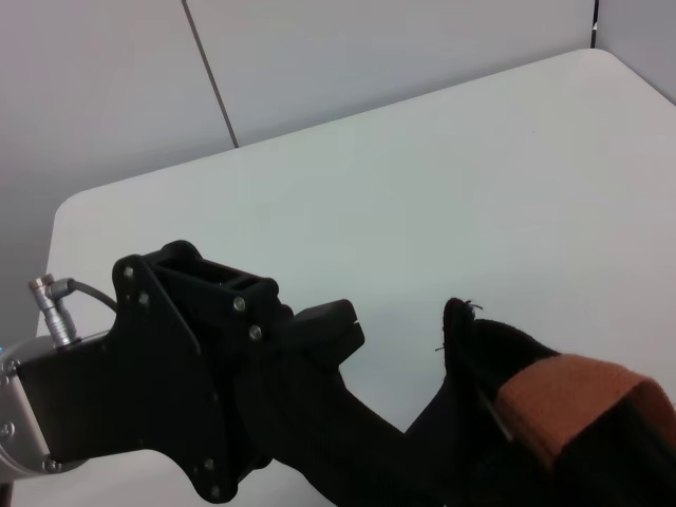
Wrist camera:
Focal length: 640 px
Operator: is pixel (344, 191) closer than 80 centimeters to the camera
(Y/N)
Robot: Y
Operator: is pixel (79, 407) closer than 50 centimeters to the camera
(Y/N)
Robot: Y
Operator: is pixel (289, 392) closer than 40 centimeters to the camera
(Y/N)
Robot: Y
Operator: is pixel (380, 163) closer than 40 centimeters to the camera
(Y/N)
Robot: N
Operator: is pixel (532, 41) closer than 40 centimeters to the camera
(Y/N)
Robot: N
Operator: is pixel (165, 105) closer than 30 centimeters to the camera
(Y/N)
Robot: N
